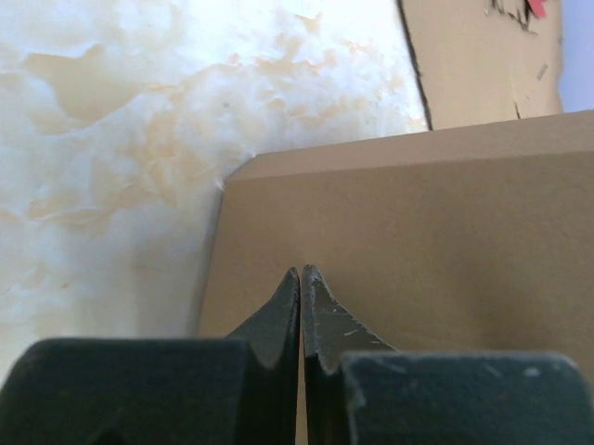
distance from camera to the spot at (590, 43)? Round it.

70 centimeters.

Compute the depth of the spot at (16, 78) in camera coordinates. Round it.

Estimated at 15 centimeters.

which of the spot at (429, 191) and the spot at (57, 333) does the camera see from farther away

My answer is the spot at (57, 333).

